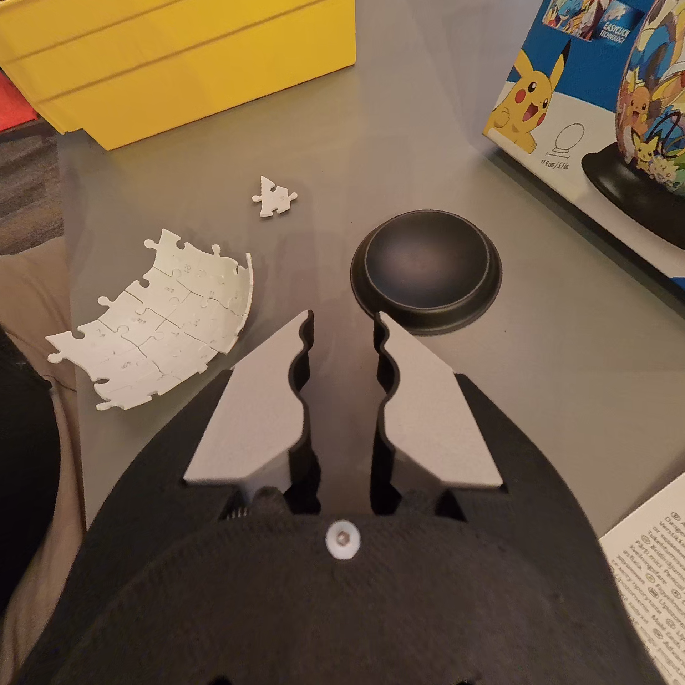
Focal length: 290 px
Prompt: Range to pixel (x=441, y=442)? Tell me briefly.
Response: 7.1 centimetres.

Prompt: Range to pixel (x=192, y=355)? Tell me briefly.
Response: 17.6 centimetres.

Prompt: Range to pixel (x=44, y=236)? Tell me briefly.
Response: 136.3 centimetres.

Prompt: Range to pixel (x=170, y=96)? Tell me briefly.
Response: 26.2 centimetres.

